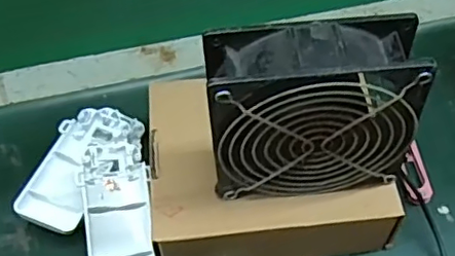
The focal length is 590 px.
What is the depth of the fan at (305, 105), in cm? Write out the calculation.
Edge pixels: (205, 73), (437, 73)
Physical size ≈ 13.7 cm
Apparent size = 437 − 205 = 232 px
Distance from the camera = focal length × physical size / apparent size = 590 × 13.7 / 232 = 34.8 cm
